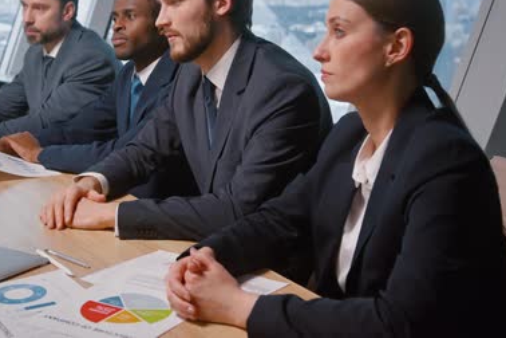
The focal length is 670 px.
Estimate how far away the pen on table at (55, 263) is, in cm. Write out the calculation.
Edge pixels: (36, 249), (74, 276)
True span: about 10.2 cm
Span in pixels = sqrt((74 - 36)^2 + (276 - 249)^2) = 47 px
Depth = focal length * true span / span in pixels = 670 * 10.2 / 47 = 145.4 cm
